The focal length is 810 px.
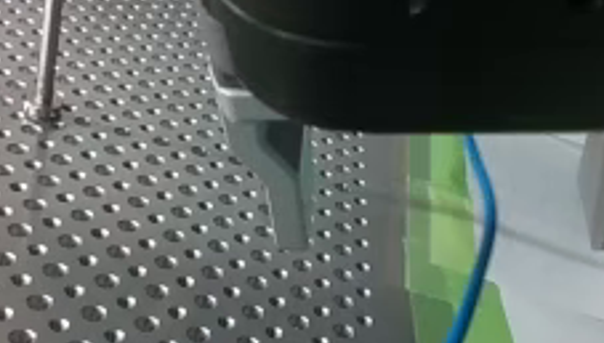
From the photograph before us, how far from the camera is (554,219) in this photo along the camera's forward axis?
505 mm

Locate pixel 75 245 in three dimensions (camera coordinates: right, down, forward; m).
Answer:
(-0.096, 0.032, 0.357)

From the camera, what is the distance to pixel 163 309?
13.02 inches

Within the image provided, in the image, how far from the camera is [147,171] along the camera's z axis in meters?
0.413

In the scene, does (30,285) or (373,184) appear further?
(373,184)

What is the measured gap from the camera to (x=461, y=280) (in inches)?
15.87

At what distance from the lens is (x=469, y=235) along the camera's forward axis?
44.5cm

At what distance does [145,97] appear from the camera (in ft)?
1.568

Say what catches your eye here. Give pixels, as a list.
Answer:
- cable (474, 288)

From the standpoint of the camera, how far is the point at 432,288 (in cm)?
39.2

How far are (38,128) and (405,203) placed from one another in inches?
7.70

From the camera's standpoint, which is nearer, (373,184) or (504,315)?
(504,315)

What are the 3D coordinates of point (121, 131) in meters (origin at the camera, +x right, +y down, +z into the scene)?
(-0.095, -0.021, 0.443)

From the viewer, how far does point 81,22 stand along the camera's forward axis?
0.540 m

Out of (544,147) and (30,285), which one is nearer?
(30,285)

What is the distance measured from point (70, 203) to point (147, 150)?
64 mm

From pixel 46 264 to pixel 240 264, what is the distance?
0.082 metres
